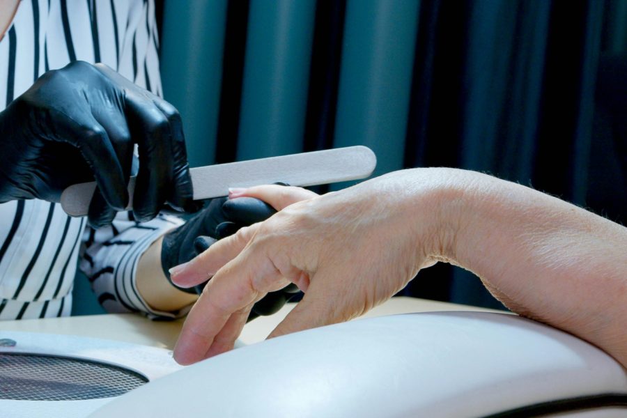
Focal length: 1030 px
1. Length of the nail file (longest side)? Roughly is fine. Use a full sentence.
Based on the photo, the length of the nail file is estimated at 17 cm.
